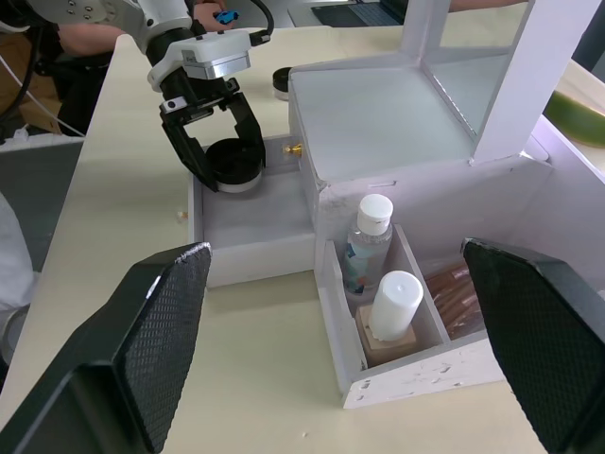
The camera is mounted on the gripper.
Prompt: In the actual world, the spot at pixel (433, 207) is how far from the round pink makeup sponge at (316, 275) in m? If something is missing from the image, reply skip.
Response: skip

Prompt: Is the cream-beige bottle at (392, 312) in excess of 0.11 m from the lens? Return a boolean. If something is missing from the image, reply skip.
Response: True

